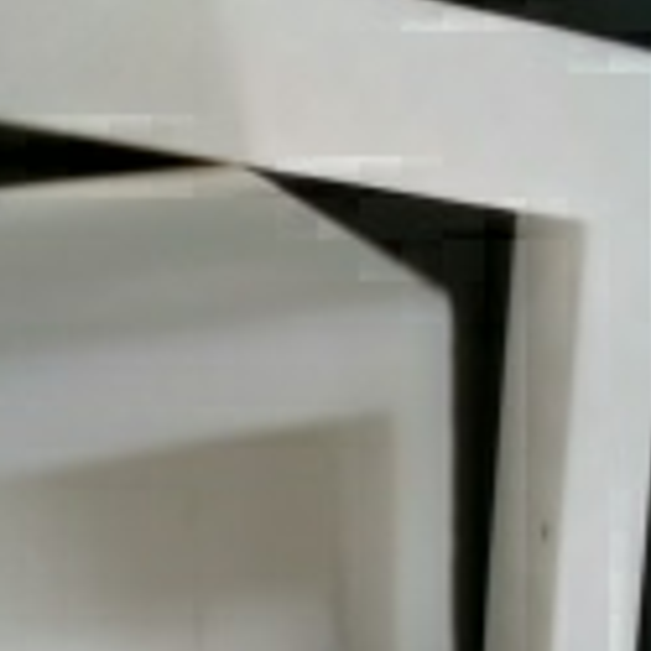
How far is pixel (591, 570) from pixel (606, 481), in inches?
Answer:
0.4 inches
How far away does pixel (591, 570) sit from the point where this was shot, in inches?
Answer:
6.8 inches
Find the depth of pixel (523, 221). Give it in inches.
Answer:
7.6 inches
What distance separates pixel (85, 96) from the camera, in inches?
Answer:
5.5 inches
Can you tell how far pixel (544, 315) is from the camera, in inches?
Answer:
7.2 inches
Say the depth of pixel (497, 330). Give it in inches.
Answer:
7.7 inches
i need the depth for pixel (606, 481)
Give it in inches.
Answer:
6.8 inches
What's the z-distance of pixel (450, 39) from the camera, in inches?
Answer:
6.2 inches
